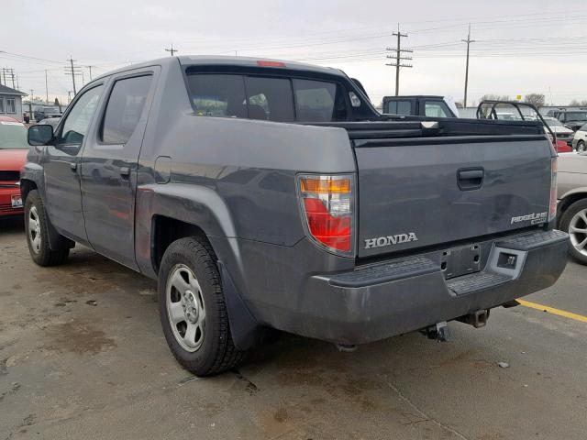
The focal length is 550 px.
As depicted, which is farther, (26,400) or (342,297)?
(26,400)

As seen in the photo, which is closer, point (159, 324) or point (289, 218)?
point (289, 218)

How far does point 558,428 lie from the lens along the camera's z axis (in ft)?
9.46

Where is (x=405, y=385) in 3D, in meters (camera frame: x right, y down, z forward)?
(0.68, 1.00, 3.34)

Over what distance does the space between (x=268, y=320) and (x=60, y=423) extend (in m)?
1.22

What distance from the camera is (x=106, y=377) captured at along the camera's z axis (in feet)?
11.2

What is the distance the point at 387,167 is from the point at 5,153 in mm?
7154

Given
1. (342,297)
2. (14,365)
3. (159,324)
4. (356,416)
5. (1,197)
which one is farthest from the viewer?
(1,197)

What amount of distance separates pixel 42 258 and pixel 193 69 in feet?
10.5

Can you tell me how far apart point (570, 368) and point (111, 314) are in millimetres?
3411

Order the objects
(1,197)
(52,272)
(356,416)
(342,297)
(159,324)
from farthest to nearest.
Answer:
(1,197) > (52,272) > (159,324) > (356,416) > (342,297)

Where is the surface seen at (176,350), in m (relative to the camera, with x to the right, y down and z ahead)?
(-0.74, 0.82, 3.49)

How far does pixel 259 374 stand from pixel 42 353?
1.52 m

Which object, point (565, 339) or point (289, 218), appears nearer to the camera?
point (289, 218)

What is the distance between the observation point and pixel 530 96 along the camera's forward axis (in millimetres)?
71000

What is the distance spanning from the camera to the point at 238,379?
11.2ft

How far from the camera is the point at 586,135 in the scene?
18219 mm

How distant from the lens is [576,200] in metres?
6.36

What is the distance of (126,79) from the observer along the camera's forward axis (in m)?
4.19

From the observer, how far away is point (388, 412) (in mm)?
3016

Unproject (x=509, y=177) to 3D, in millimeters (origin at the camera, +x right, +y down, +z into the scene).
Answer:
(1208, -239, 3102)

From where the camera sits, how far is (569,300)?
502 centimetres

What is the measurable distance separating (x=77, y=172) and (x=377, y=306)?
120 inches
